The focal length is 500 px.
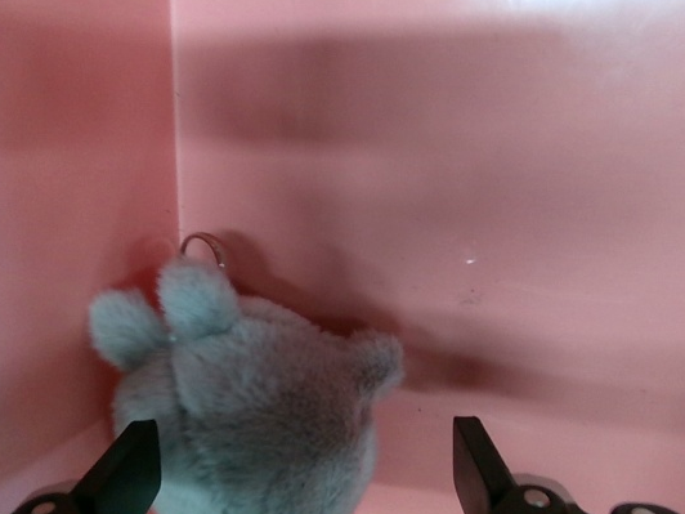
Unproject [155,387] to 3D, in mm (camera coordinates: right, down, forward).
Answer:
(-56, 39, 149)

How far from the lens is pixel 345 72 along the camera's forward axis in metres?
0.153

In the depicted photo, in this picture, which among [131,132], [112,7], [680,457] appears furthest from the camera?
[680,457]

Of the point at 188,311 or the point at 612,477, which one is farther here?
the point at 612,477

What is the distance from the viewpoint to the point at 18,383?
0.140 metres

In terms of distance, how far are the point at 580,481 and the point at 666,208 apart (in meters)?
0.113

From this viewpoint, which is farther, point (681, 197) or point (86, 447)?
point (86, 447)

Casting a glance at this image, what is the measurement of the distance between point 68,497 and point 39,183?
78 mm

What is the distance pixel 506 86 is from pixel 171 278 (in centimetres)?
11.4

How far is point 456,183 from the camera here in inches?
6.23

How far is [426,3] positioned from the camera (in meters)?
0.139

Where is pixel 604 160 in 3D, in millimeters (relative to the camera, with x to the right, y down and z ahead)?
(76, -28, 144)

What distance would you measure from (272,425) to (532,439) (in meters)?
0.108

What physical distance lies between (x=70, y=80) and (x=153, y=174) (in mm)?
46

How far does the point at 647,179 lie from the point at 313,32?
0.353ft

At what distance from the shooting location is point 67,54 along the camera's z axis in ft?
0.420

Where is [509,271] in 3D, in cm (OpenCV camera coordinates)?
(5.5, 0.5, 16.6)

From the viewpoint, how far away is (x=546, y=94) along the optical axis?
141mm

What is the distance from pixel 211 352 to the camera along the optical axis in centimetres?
14.8

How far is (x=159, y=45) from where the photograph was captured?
159mm

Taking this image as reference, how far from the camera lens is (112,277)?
0.167m

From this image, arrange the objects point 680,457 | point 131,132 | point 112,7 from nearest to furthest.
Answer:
point 112,7
point 131,132
point 680,457

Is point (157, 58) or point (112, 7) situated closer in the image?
point (112, 7)
